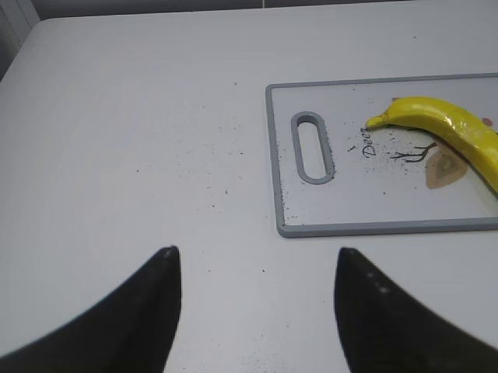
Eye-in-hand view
Determine if the banana @ (441,118) is positioned left of the end effector.
[a] No [b] Yes
a
Which way to the board @ (391,179) from the tool tip, left or right?
[a] right [b] left
a
How far is it, along the gripper's heading, from the fingertips to the banana @ (441,118)?
[a] 49.5 centimetres [b] 31.1 centimetres [c] 78.8 centimetres [d] 19.5 centimetres
b
70 centimetres forward along the gripper axis — would that still leave it short of the board @ (391,179)?
[a] No [b] Yes
a
